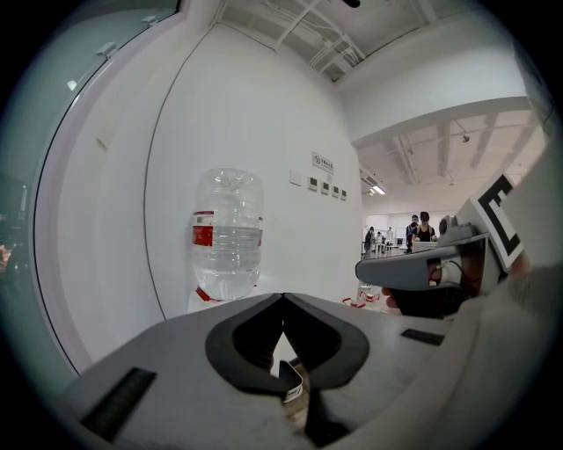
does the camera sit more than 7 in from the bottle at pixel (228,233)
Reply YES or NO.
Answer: YES
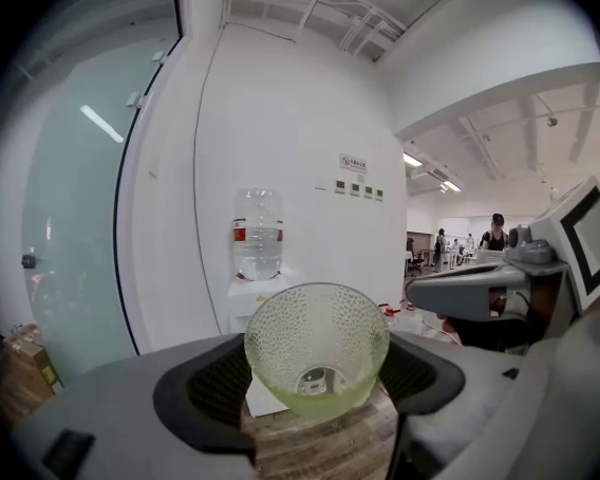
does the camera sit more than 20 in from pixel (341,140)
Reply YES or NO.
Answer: YES
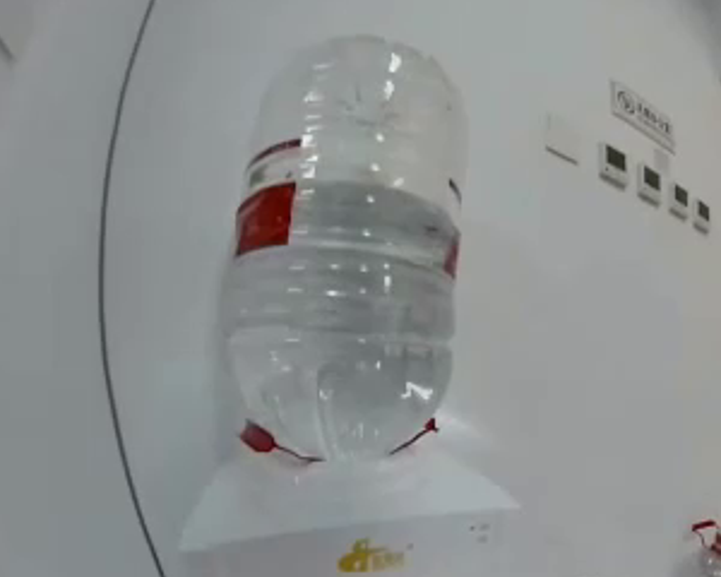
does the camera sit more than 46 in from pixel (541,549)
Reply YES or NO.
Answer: NO
